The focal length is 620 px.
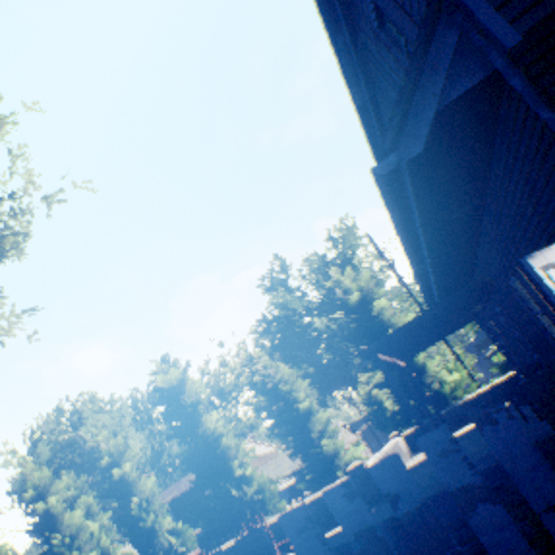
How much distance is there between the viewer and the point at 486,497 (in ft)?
7.61

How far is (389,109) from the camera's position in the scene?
1243 centimetres

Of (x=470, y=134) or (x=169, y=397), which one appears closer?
(x=470, y=134)

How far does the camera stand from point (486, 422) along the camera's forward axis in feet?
7.74

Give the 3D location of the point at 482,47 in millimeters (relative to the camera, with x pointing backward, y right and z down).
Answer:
(-5824, 1692, -1966)

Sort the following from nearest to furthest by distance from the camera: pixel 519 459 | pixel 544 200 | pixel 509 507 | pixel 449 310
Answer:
1. pixel 519 459
2. pixel 509 507
3. pixel 544 200
4. pixel 449 310

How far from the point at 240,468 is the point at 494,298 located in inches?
791

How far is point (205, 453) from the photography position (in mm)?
32177

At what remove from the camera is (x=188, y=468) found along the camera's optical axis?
32.8m

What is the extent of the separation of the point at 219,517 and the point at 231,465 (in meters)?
2.69

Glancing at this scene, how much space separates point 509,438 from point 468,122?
499 cm

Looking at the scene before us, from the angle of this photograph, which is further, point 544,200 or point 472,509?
point 544,200

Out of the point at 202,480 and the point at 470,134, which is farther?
the point at 202,480

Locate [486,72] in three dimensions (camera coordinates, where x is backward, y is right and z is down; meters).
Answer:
(-5.92, 1.76, -1.78)

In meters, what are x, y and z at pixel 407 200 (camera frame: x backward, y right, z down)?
(-6.96, 1.30, -0.80)

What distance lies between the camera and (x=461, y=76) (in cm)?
598

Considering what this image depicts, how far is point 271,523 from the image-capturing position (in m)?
15.3

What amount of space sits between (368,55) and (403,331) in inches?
279

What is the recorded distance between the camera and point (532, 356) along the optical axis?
17.5m

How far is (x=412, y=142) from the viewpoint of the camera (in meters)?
5.88

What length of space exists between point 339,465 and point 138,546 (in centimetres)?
1189

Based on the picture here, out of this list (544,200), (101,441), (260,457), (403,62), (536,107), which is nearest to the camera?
(536,107)

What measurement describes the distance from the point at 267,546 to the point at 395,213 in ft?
17.0
